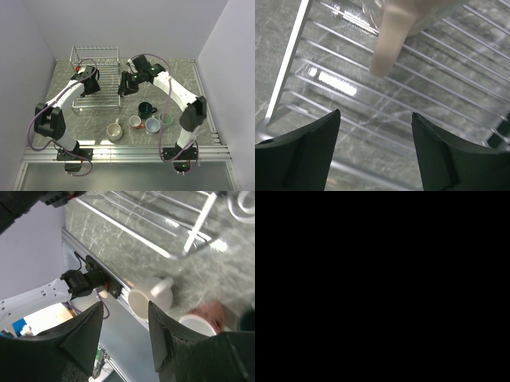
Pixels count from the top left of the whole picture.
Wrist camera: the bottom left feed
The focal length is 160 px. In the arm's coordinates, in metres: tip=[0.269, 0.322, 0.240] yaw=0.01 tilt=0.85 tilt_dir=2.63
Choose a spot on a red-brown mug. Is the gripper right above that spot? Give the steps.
Red-brown mug: pixel (203, 318)
Where the gripper would land: (213, 255)
Gap right in the picture ≈ 0.034 m (measured in the arm's xy plane; from this camera angle, the point appears left of the landing spot)
Gap up in the picture ≈ -0.081 m
Picture right, in the arm's axes = (cos(yaw), sin(yaw)) = (cos(0.01), sin(0.01)) = (1.000, 0.010)
Picture up, in the arm's axes = (-sin(yaw), cos(yaw)) = (-0.010, 1.000)
Move = gap right × picture right + gap up × picture up = 0.034 × (1.000, 0.010) + (-0.081) × (-0.010, 1.000) = (0.035, -0.081) m
Target = tip + move = (0.269, 0.322) + (0.035, -0.081) = (0.304, 0.241) m
Length of the move = √(0.035² + (-0.081)²) = 0.088 m
Lined up (within 0.02 m)? 0.088 ≥ 0.02, so no
